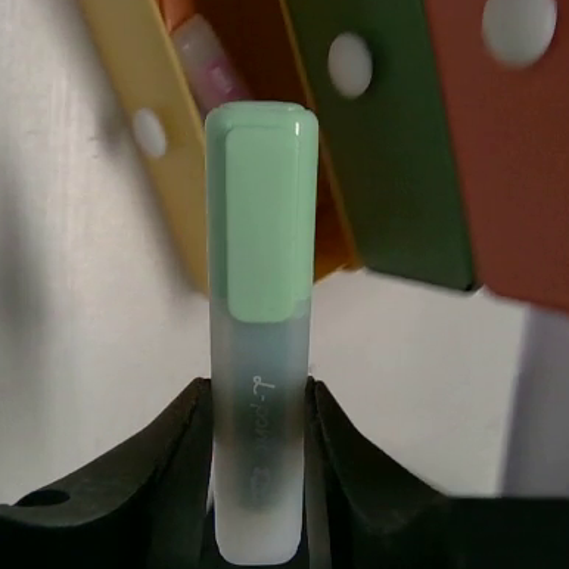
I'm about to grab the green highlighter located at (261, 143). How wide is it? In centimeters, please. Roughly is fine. About 2 cm.
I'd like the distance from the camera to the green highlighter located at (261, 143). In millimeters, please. Roughly 112 mm from the viewpoint.
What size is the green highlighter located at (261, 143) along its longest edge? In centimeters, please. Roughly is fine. around 11 cm
